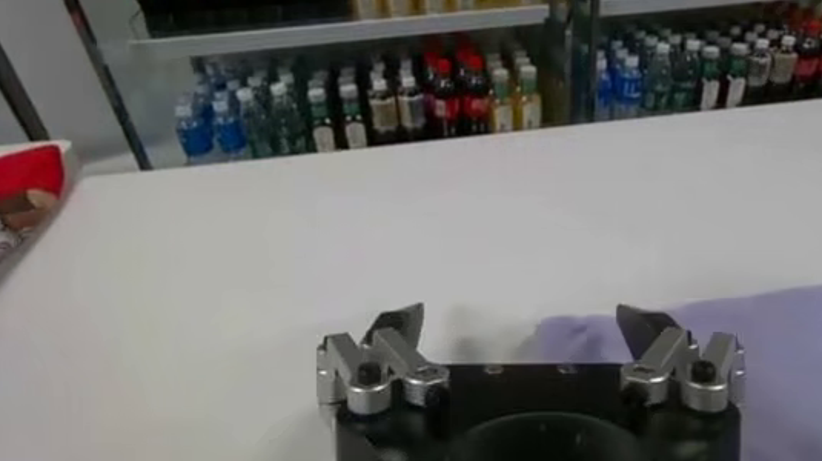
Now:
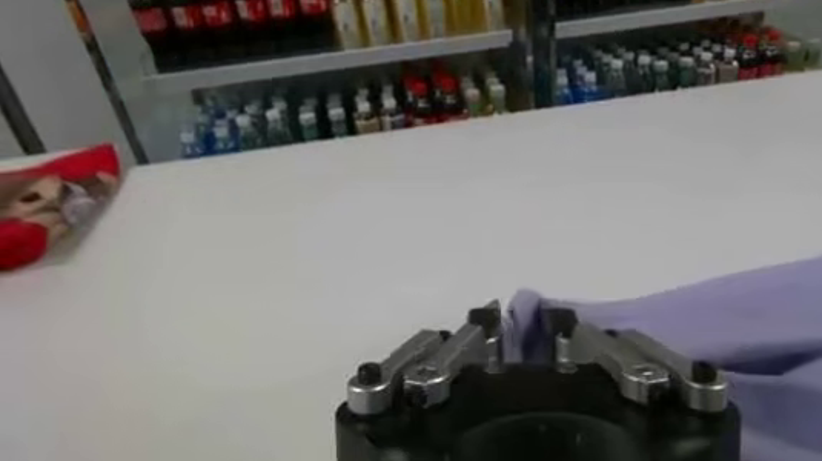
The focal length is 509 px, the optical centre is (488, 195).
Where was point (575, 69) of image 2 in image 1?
[614, 52]
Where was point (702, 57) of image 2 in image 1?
[757, 44]
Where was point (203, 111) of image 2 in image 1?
[202, 80]
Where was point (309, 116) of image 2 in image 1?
[319, 92]
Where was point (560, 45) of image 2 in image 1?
[602, 25]
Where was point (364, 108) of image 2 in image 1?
[380, 85]
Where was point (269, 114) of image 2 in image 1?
[274, 88]
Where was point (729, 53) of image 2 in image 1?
[787, 40]
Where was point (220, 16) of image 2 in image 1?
out of view
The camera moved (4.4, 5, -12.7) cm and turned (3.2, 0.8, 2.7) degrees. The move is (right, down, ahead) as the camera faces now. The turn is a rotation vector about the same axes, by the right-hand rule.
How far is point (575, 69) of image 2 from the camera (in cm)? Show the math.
Match in image 1: (614, 52)
Lens distortion: small
Corrected for the turn = (614, 52) rotated by (-3.2, -0.8, -2.7) degrees = (599, 77)
Shift in x = 599 - 575 = 24 px
Pixels from centre = 599 - 488 = 111 px
Depth = (focal length · move right - pixels from centre · move ahead) / shift = (509 · 4.4 - 111 · (-12.7)) / 24 = (2239.6 - (-1409.7)) / 24 = 3649.3 / 24 = 152.1 cm
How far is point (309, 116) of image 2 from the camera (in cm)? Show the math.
Match in image 1: (319, 92)
Lens distortion: small
Corrected for the turn = (319, 92) rotated by (-3.2, -0.8, -2.7) degrees = (309, 129)
Shift in y = 129 - 116 = 13 px
Pixels from centre = 129 - 195 = -66 px
Depth = (focal length · move down - pixels from centre · move ahead) / shift = (509 · 5 - (-66) · (-12.7)) / 13 = (2545 - 838.2) / 13 = 1706.8 / 13 = 131.3 cm
